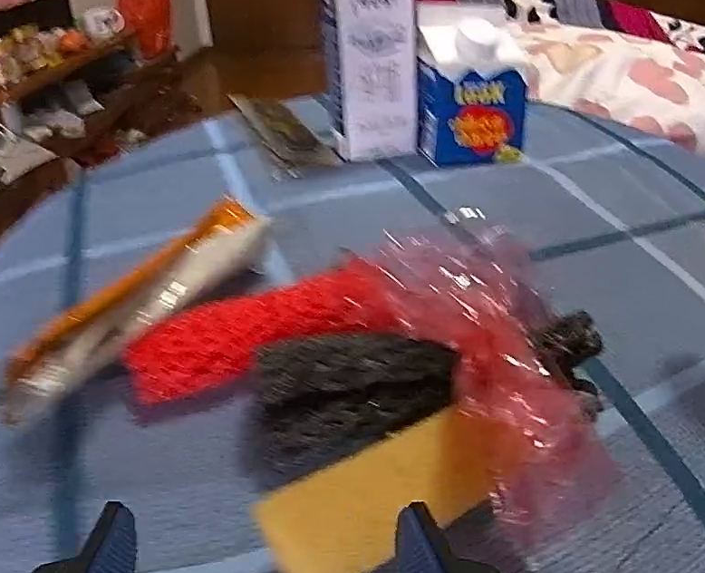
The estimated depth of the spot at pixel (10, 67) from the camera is 111 cm.
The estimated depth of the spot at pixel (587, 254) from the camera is 29 cm.
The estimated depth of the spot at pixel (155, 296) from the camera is 21 cm.
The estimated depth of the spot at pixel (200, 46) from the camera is 370 cm.
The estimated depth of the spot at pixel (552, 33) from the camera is 128 cm.
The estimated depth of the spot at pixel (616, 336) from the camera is 24 cm.
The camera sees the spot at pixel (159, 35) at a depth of 181 cm.
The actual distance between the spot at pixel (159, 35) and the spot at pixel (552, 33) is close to 132 cm.
